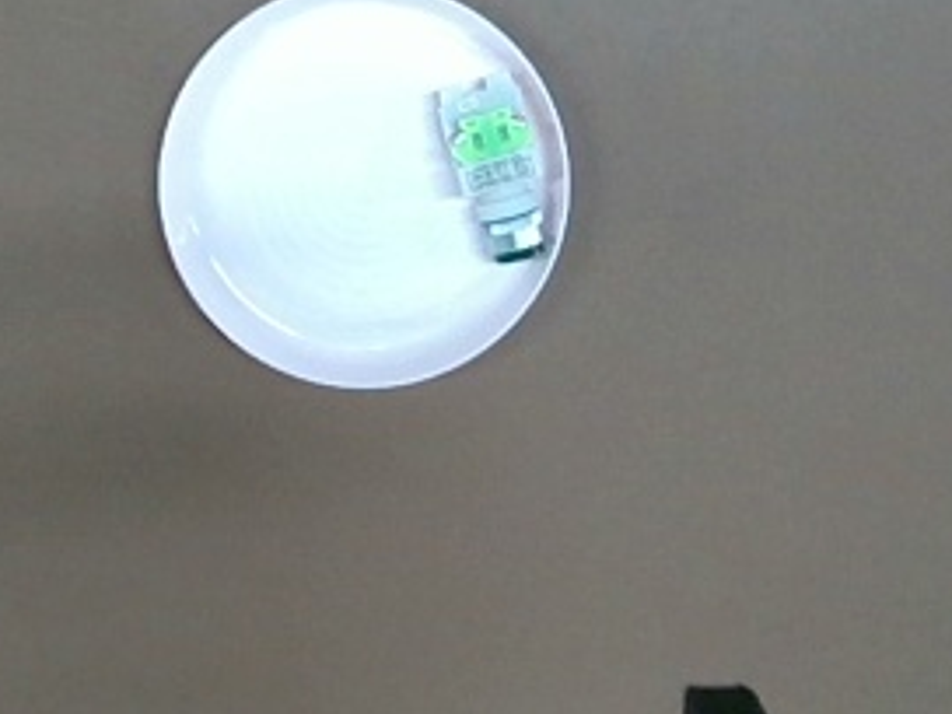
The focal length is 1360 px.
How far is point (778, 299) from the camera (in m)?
0.629
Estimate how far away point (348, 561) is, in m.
0.645
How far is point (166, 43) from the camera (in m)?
0.616
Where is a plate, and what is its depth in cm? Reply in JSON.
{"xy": [323, 236], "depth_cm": 62.1}
